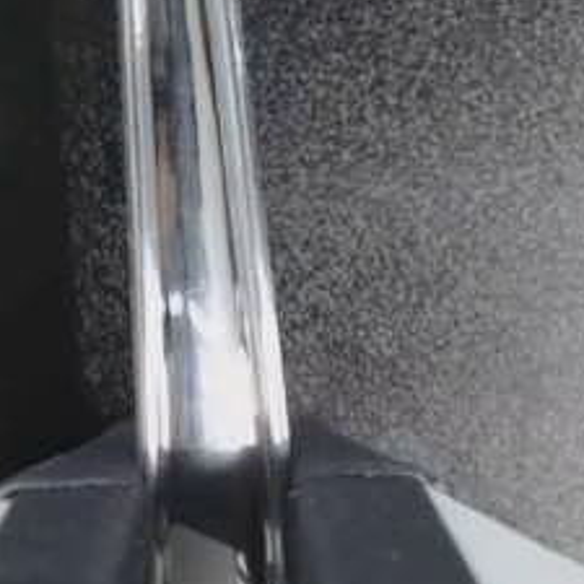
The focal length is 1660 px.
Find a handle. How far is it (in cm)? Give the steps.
Pixel: (185, 214)
Edge pixels: (134, 317), (277, 313)
Span in the image = sqrt((277 - 134)**2 + (317 - 313)**2) = 143 px
Real span ~ 1.1 cm
Distance from the camera = focal length * real span / span in the image = 1660 * 1.1 / 143 = 12.8 cm
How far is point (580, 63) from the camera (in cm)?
17.5
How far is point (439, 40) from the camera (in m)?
0.173
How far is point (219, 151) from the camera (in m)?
0.125
